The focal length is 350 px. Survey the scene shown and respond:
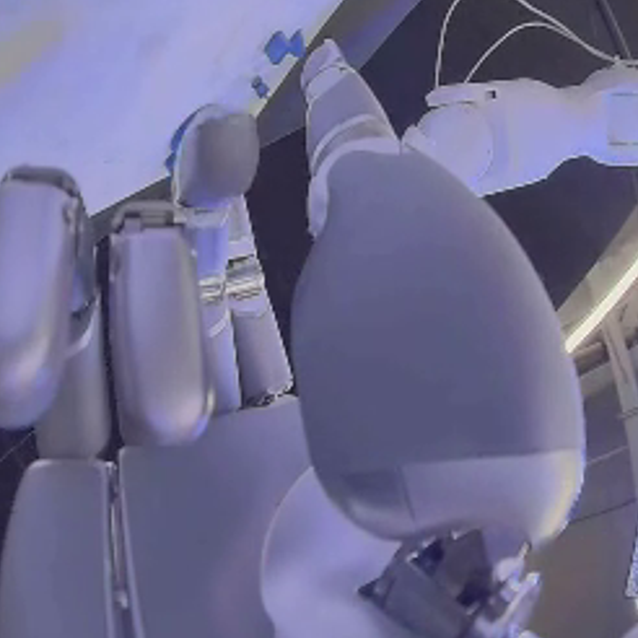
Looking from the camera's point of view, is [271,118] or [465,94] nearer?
[465,94]

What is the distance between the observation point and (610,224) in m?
0.956

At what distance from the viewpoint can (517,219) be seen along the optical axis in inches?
39.89

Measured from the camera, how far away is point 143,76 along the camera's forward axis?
18.9 cm

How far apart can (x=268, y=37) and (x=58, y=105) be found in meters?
0.199

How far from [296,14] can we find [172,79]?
0.436ft

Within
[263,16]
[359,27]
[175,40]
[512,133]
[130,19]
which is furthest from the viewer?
[359,27]

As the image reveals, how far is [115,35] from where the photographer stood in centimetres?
13.9

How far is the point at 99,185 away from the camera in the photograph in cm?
26.8

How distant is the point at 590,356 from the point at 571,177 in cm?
209.9

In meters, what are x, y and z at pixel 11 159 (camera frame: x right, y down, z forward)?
(-0.177, -0.060, 0.143)

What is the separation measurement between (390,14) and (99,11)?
0.568m

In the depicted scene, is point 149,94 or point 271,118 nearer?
point 149,94

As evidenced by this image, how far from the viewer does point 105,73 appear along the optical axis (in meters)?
0.158

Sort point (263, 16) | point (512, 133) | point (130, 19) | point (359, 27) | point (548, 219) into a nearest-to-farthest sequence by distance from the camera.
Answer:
point (130, 19) → point (263, 16) → point (512, 133) → point (359, 27) → point (548, 219)

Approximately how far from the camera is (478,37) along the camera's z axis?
604 millimetres

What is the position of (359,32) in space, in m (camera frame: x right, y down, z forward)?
(0.070, -0.361, 0.472)

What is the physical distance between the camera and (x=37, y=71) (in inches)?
4.54

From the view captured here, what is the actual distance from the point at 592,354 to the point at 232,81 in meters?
3.111

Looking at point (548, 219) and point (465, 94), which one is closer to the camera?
point (465, 94)

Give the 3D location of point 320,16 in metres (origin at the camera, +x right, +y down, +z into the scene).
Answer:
(0.004, -0.254, 0.309)

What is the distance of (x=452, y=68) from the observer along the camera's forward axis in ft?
2.144

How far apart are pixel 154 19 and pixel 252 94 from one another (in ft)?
0.772
